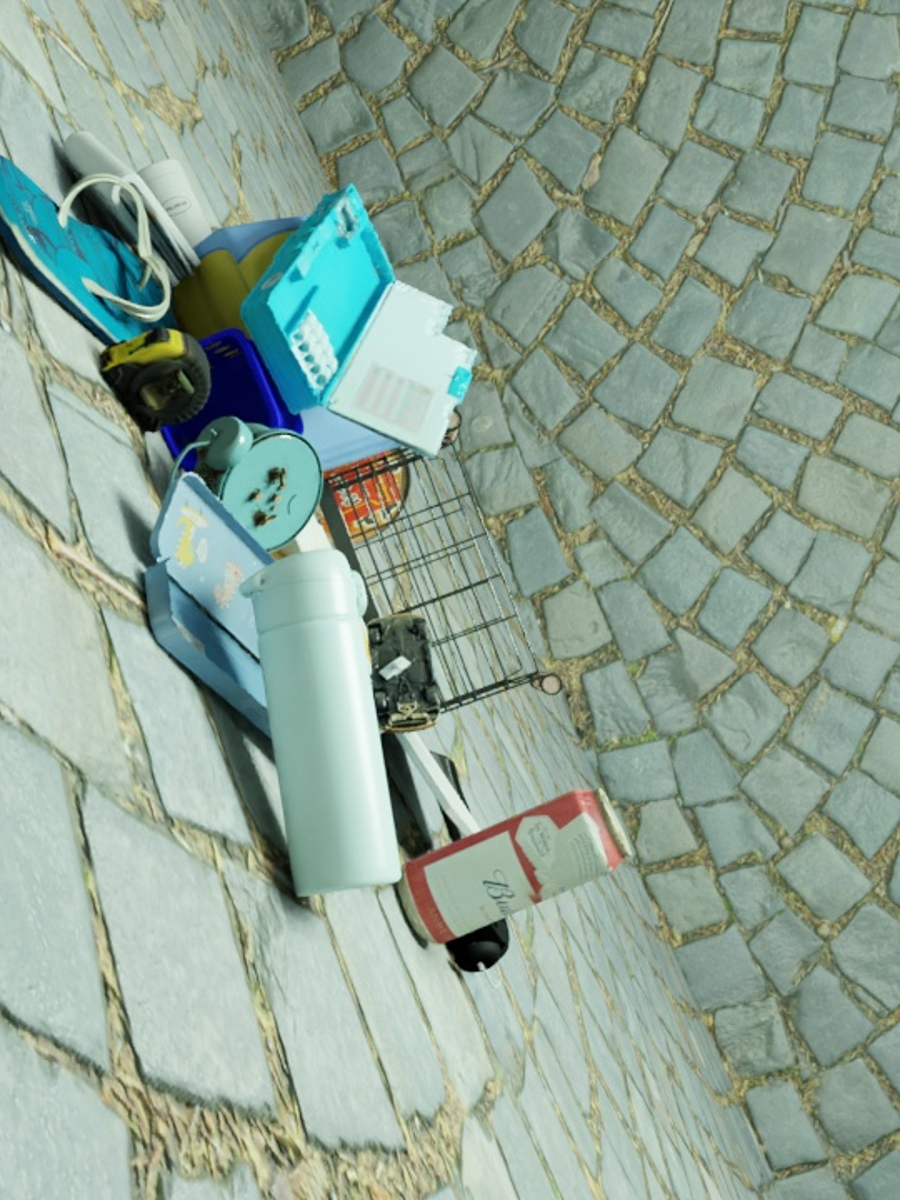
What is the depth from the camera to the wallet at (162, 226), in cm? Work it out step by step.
Edges: (71, 132), (190, 274)
Actual size across the line of sight: about 14.3 cm
Size in the image = sqrt((190 - 71)^2 + (274 - 132)^2) = 185 px
Focal length: about 1530 px
Distance = focal length * actual size / size in the image = 1530 * 14.3 / 185 = 118.3 cm
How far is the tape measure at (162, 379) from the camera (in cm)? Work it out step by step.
Edges: (114, 392), (207, 356)
Actual size across the line of sight: about 6.8 cm
Size in the image = sqrt((207 - 114)^2 + (392 - 356)^2) = 100 px
Distance = focal length * actual size / size in the image = 1530 * 6.8 / 100 = 104.0 cm
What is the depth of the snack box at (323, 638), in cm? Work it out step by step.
Edges: (307, 526), (340, 744)
Actual size across the line of sight: about 16.5 cm
Size in the image = sqrt((340 - 307)^2 + (744 - 526)^2) = 220 px
Distance = focal length * actual size / size in the image = 1530 * 16.5 / 220 = 114.8 cm
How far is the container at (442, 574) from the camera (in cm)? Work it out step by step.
Edges: (398, 450), (469, 705)
Actual size across the line of sight: about 21.9 cm
Size in the image = sqrt((469 - 398)^2 + (705 - 450)^2) = 265 px
Distance = focal length * actual size / size in the image = 1530 * 21.9 / 265 = 126.4 cm
